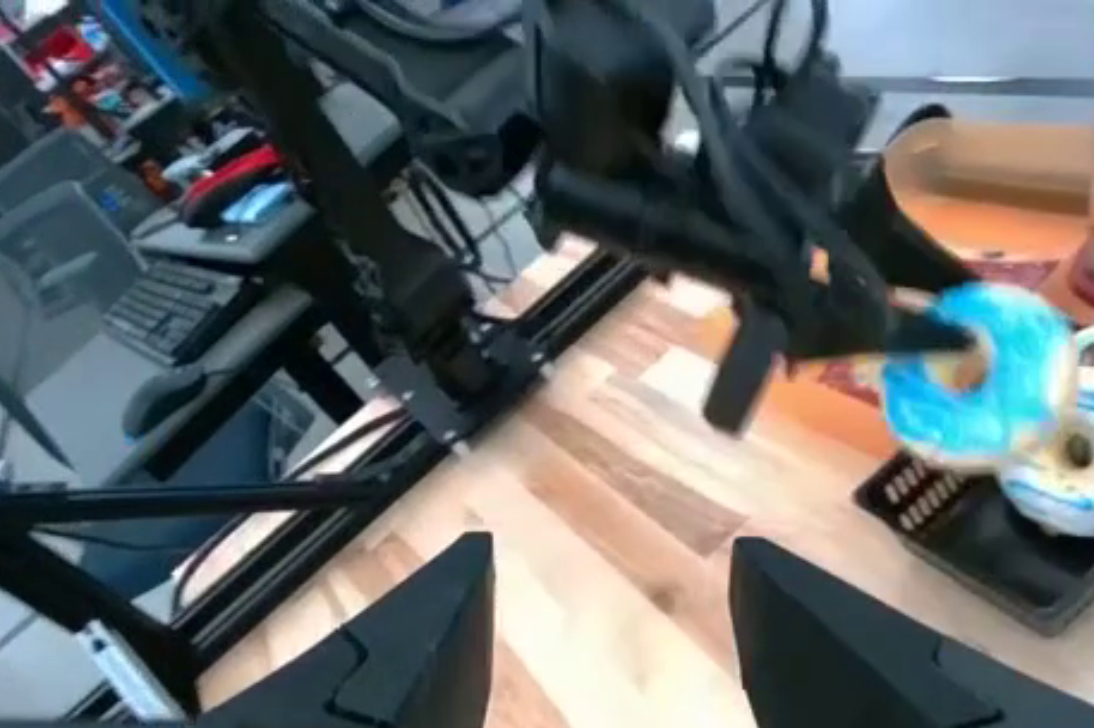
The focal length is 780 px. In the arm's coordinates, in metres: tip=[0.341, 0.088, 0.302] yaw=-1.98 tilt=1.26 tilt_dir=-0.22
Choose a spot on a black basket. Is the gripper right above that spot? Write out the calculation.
Black basket: at (1037, 573)
Where the gripper would land: below the image
Gap right in the image: about 0.095 m
Gap up in the image: about 0.181 m
Image right, in the arm's axes = (cos(yaw), sin(yaw)) = (cos(-1.98), sin(-1.98)) = (-0.398, -0.917)
Image up, in the arm's axes = (-sin(yaw), cos(yaw)) = (0.917, -0.398)
Move = gap right * image right + gap up * image up = 0.095 * (-0.398, -0.917) + 0.181 * (0.917, -0.398) = (0.128, -0.159) m
New position = tip + move = (0.341, 0.088) + (0.128, -0.159) = (0.469, -0.071) m
Length of the move = sqrt(0.128^2 + (-0.159)^2) = 0.204 m
Lined up (within 0.02 m)? 0.204 >= 0.02, so no
